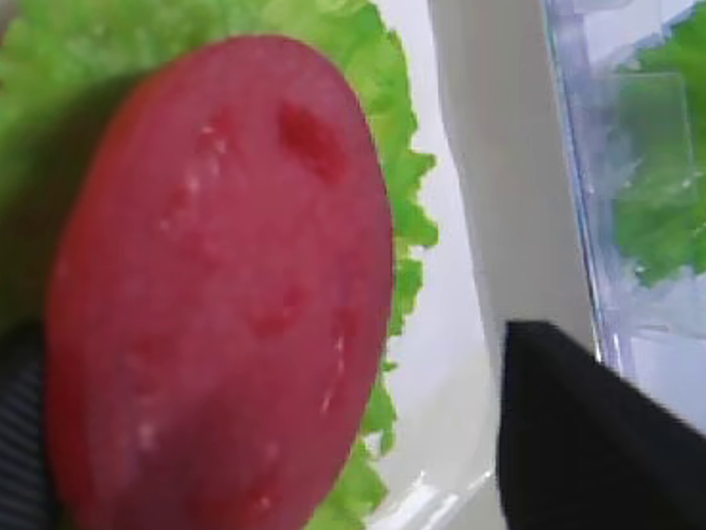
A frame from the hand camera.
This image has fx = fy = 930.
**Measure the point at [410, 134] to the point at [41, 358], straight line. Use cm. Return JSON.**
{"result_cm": 10.2}

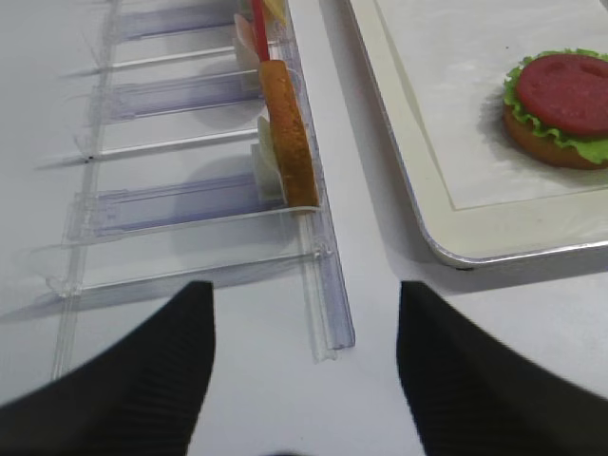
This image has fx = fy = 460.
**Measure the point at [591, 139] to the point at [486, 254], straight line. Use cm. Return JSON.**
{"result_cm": 11.1}

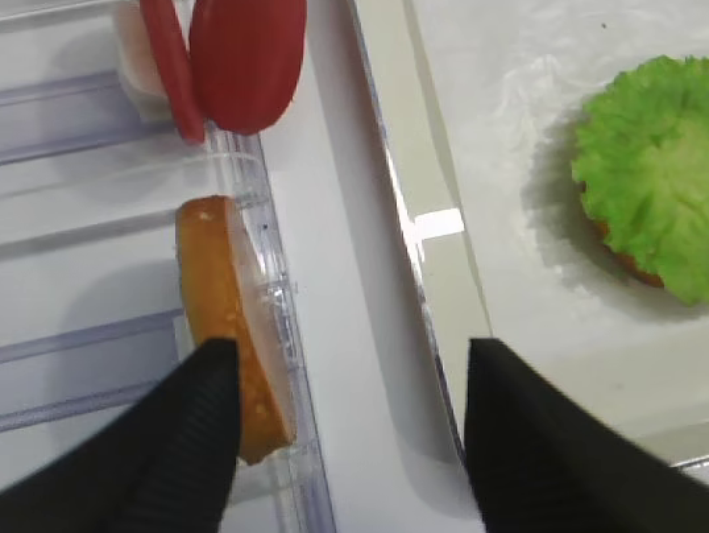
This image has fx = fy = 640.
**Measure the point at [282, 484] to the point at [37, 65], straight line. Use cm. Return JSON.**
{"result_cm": 22.7}

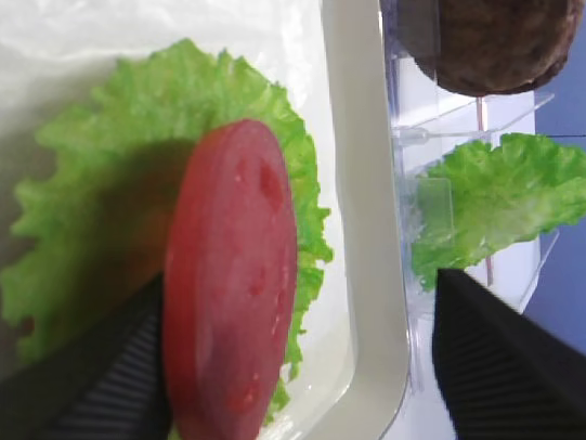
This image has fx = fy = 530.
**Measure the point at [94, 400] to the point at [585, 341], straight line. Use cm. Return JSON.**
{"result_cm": 108.4}

